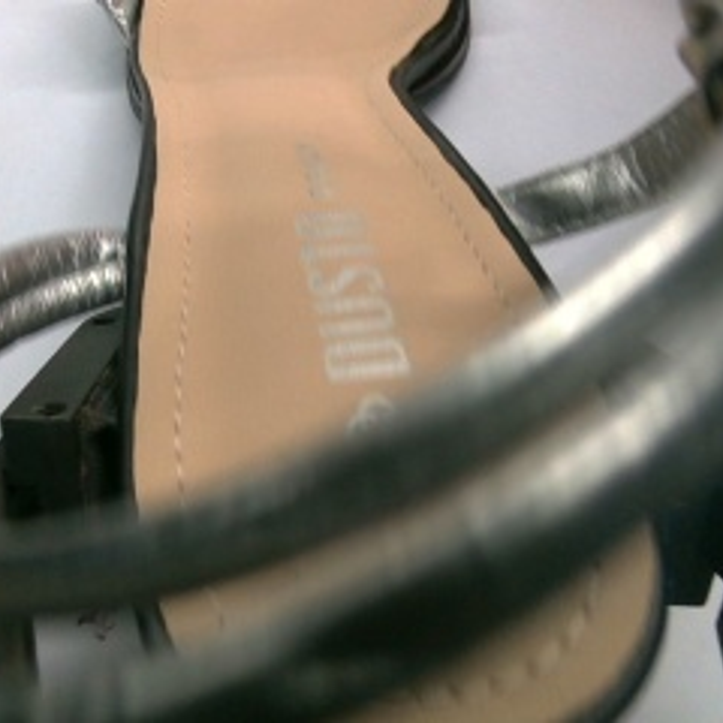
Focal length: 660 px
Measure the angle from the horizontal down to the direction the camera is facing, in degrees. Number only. 61
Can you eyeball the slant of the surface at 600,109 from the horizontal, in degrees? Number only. 0
